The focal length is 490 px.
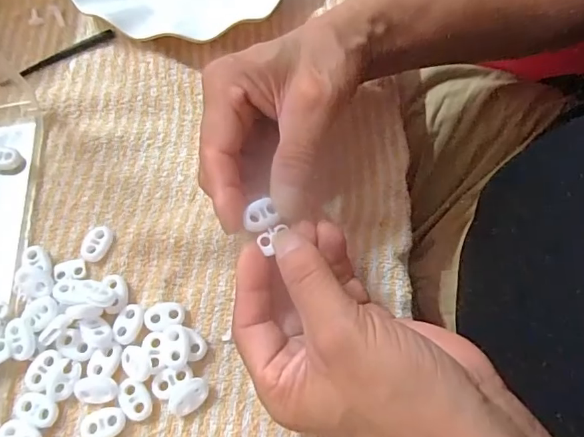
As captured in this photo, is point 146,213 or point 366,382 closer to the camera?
point 366,382

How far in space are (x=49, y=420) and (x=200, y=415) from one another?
3.07 inches

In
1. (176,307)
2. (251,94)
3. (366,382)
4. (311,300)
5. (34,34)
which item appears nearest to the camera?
(366,382)

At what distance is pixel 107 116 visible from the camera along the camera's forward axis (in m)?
0.330

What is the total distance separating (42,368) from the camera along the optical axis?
257mm

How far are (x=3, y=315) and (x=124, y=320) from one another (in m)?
0.066

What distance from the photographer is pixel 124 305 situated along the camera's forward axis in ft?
0.901

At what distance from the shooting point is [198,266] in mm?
293

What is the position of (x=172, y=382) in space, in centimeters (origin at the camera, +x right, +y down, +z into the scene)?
(-6.4, 8.8, 26.1)

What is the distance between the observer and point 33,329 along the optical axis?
26.4cm

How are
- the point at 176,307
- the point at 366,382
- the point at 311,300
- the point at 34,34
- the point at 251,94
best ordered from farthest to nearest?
the point at 34,34 > the point at 176,307 > the point at 251,94 > the point at 311,300 > the point at 366,382

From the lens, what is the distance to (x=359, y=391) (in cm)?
20.0

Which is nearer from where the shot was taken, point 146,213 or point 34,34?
point 146,213

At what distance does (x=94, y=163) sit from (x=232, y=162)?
0.398 ft

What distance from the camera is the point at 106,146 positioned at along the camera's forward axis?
318mm

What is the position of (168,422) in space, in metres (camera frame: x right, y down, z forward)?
(-0.066, 0.108, 0.258)

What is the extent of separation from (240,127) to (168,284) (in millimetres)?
104

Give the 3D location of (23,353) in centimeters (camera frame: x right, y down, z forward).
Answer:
(-14.4, 7.3, 25.6)

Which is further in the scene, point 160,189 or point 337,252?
point 160,189

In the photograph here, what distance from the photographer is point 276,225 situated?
25.2 cm

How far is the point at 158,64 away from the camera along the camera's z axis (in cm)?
34.1

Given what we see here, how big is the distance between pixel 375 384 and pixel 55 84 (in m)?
0.291

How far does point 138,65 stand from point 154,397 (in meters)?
0.226
